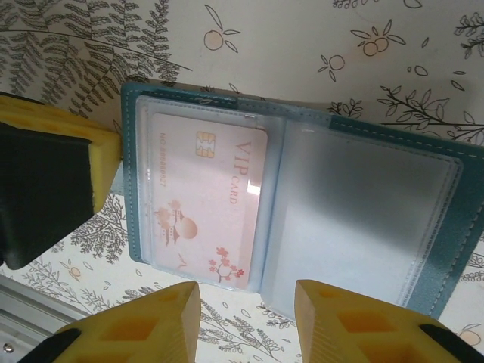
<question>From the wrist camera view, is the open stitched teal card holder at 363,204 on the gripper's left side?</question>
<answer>No.</answer>
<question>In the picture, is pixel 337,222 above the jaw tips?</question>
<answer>Yes.</answer>
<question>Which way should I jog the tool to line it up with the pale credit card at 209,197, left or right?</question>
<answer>Left.</answer>
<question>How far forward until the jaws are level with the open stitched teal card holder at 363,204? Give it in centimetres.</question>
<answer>3.7cm.</answer>
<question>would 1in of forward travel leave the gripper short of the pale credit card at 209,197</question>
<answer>Yes.</answer>
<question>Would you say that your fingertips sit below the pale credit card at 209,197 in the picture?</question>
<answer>Yes.</answer>
